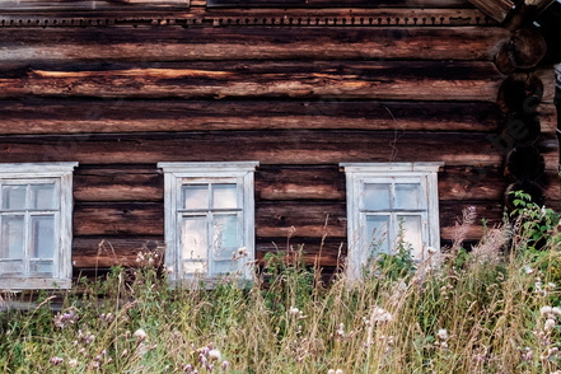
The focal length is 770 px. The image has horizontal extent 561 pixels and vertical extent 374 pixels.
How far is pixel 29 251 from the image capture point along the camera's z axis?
7738mm

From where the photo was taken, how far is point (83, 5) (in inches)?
306

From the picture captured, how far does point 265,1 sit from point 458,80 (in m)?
2.17

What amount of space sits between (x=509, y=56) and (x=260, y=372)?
494cm

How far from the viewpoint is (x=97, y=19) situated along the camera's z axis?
7.82m

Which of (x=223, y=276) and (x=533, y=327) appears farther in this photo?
(x=223, y=276)

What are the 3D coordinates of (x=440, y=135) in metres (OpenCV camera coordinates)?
(1.64, -0.54, 8.09)

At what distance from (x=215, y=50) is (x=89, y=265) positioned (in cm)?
255

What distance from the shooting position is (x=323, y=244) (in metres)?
7.97

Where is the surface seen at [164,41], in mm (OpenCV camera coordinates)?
(-1216, -1528, 7914)

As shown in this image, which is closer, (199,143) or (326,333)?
(326,333)

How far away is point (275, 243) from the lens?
25.9ft

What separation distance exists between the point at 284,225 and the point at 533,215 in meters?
2.35

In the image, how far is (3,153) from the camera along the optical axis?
7.74 m

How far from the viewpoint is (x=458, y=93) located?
809 centimetres

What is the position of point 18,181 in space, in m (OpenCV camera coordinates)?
(-2.70, -0.05, 7.78)

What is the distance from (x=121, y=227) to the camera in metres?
7.78

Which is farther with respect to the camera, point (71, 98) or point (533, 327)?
point (71, 98)

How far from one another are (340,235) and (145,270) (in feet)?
6.55

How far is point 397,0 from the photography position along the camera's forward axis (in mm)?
8108

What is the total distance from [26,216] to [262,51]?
2.98 metres
